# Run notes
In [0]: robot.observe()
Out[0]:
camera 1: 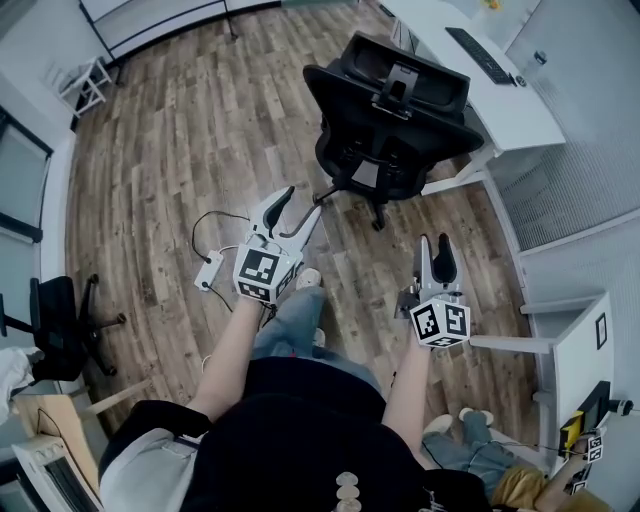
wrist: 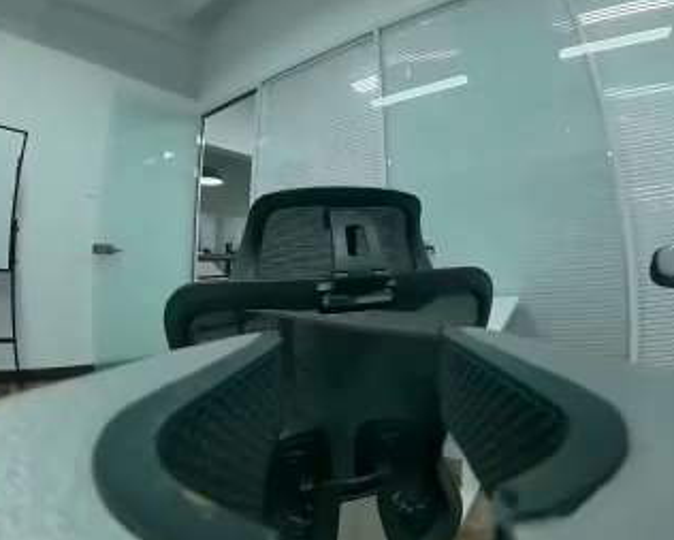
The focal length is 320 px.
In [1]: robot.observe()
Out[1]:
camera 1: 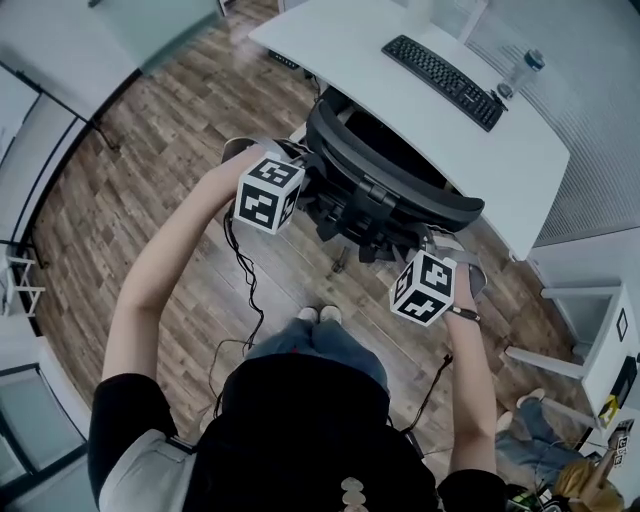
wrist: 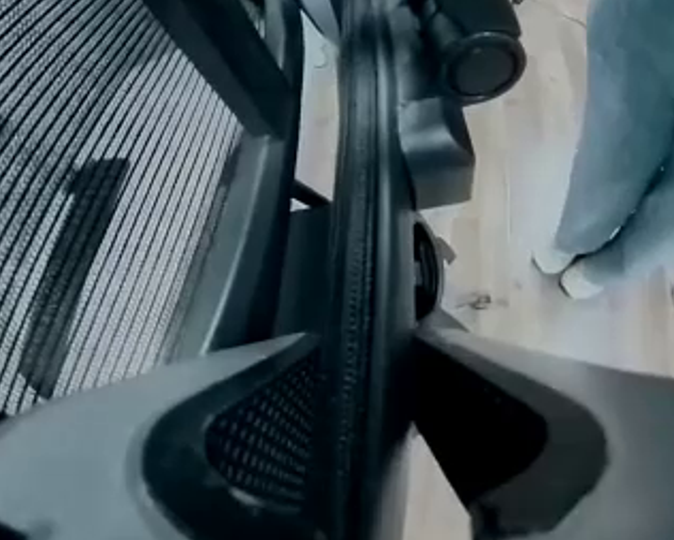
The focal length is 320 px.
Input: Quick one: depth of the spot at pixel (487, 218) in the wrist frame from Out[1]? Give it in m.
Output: I'd say 1.04 m.
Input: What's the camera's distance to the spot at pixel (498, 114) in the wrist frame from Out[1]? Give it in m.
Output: Maybe 1.09 m.
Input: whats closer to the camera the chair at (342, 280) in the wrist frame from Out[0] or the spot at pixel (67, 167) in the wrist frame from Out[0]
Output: I'd say the chair at (342, 280) in the wrist frame from Out[0].
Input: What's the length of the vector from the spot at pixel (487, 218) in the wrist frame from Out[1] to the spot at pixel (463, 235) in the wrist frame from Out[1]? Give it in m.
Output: It comes to 0.10 m.
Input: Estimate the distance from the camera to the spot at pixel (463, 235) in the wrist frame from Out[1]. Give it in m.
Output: That's 1.07 m.
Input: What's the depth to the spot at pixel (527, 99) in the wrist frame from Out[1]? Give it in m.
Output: About 1.04 m.
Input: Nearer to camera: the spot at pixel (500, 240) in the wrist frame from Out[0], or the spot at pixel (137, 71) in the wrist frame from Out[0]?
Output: The spot at pixel (500, 240) in the wrist frame from Out[0], I think.
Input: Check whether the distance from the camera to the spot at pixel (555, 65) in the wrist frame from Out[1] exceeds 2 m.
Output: Nope
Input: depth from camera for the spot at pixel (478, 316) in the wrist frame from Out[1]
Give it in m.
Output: 1.00 m or so.
